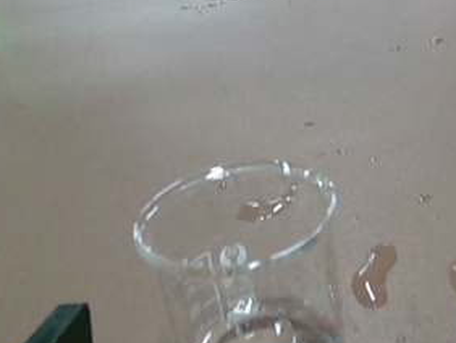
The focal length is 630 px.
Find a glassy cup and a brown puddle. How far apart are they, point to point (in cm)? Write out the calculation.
Glassy cup: at (232, 240), depth ≈ 24.9 cm
Brown puddle: at (369, 280), depth ≈ 21.9 cm
Offset across the image ≈ 5.3 cm
Depth offset = 24.9 - 21.9 = 3.0 cm
Distance = √(offset across the image² + depth offset²) = √(5.3² + 3.0²) = 6.1 cm
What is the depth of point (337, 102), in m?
0.373
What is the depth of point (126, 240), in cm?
25.8
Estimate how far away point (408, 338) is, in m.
0.191
